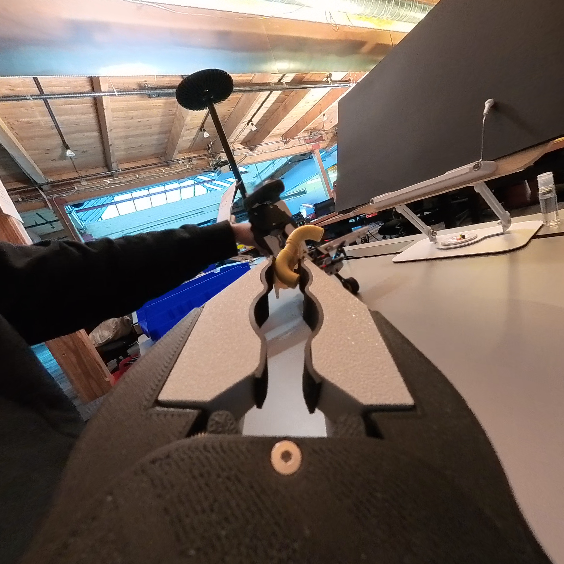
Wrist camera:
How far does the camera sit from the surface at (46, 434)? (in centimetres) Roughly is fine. Roughly 27 cm from the viewpoint.
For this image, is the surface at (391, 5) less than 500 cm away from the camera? yes
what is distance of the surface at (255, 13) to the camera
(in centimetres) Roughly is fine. Maybe 243 cm.
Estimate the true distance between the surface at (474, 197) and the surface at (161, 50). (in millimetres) approx 2800 mm
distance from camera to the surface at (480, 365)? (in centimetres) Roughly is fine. Estimated at 20 cm.
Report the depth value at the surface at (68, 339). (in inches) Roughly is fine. Roughly 64 in from the viewpoint.
